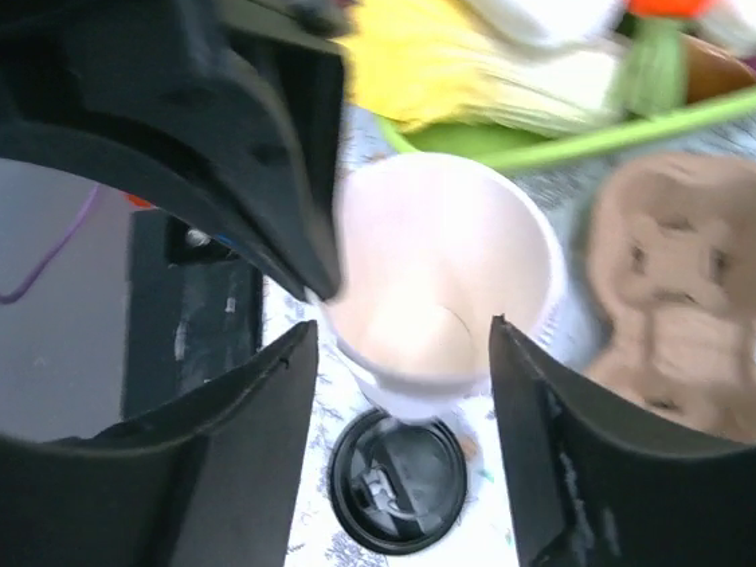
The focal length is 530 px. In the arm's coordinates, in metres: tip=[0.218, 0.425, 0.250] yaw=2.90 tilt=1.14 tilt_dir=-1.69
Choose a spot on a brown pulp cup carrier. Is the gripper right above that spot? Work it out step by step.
Brown pulp cup carrier: at (696, 245)
Going straight down, the gripper lands at: (447, 354)
Offset right in the image: about 0.130 m
Offset up in the image: about 0.074 m
Image right, in the arm's axes = (cos(yaw), sin(yaw)) = (cos(2.90), sin(2.90)) = (-0.971, 0.239)
Image up, in the arm's axes = (-sin(yaw), cos(yaw)) = (-0.239, -0.971)
Move = offset right * image right + offset up * image up = 0.130 * (-0.971, 0.239) + 0.074 * (-0.239, -0.971) = (-0.144, -0.041) m
Goal = tip + move = (0.218, 0.425) + (-0.144, -0.041) = (0.074, 0.384) m
Distance to move = sqrt((-0.144)^2 + (-0.041)^2) = 0.150 m
Lined up (within 0.02 m)? 0.150 >= 0.02, so no
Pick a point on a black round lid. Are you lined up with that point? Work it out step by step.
Black round lid: at (398, 477)
Going straight down, the gripper lands at: (447, 354)
Offset right in the image: about -0.063 m
Offset up in the image: about -0.068 m
Image right, in the arm's axes = (cos(yaw), sin(yaw)) = (cos(2.90), sin(2.90)) = (-0.971, 0.239)
Image up, in the arm's axes = (-sin(yaw), cos(yaw)) = (-0.239, -0.971)
Move = offset right * image right + offset up * image up = -0.063 * (-0.971, 0.239) + (-0.068) * (-0.239, -0.971) = (0.077, 0.051) m
Goal = tip + move = (0.218, 0.425) + (0.077, 0.051) = (0.295, 0.476) m
Distance to move = sqrt(0.077^2 + 0.051^2) = 0.092 m
Lined up (within 0.02 m)? 0.092 >= 0.02, so no
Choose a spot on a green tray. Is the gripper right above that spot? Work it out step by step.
Green tray: at (451, 139)
Going straight down, the gripper lands at: (447, 354)
Offset right in the image: about -0.020 m
Offset up in the image: about 0.166 m
Image right, in the arm's axes = (cos(yaw), sin(yaw)) = (cos(2.90), sin(2.90)) = (-0.971, 0.239)
Image up, in the arm's axes = (-sin(yaw), cos(yaw)) = (-0.239, -0.971)
Move = offset right * image right + offset up * image up = -0.020 * (-0.971, 0.239) + 0.166 * (-0.239, -0.971) = (-0.020, -0.166) m
Goal = tip + move = (0.218, 0.425) + (-0.020, -0.166) = (0.198, 0.259) m
Distance to move = sqrt((-0.020)^2 + (-0.166)^2) = 0.167 m
Lined up (within 0.02 m)? 0.167 >= 0.02, so no
